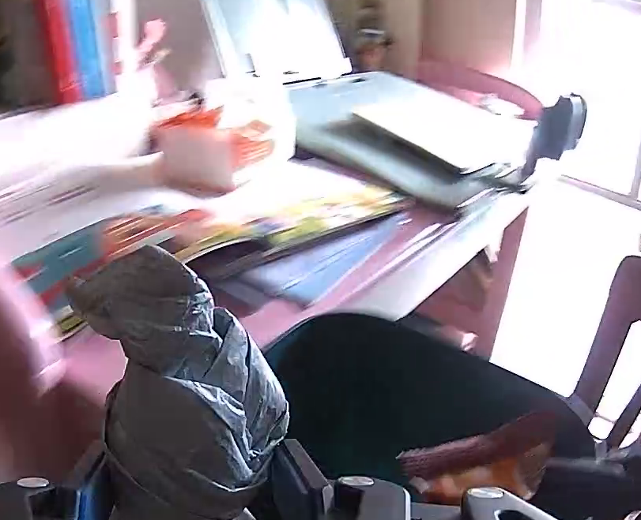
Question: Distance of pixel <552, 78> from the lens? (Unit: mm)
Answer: 1365 mm

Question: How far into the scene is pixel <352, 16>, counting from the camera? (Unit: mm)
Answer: 1198 mm

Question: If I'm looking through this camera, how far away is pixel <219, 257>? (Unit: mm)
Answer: 444 mm

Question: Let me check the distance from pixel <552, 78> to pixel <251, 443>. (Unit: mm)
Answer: 1474 mm

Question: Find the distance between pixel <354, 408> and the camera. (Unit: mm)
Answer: 454 mm

